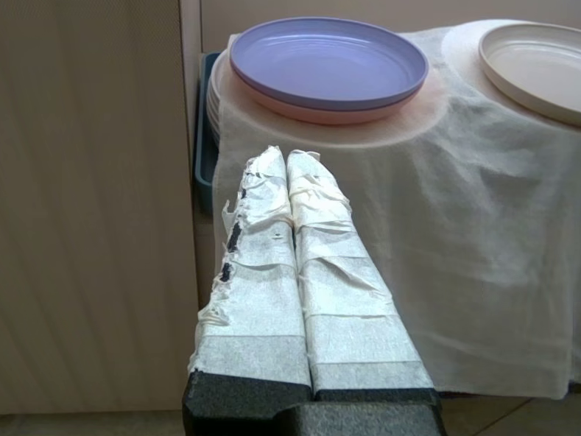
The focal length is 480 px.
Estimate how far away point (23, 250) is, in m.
0.419
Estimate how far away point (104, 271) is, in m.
0.443
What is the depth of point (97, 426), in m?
0.662
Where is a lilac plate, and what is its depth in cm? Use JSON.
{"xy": [328, 61], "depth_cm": 50.6}
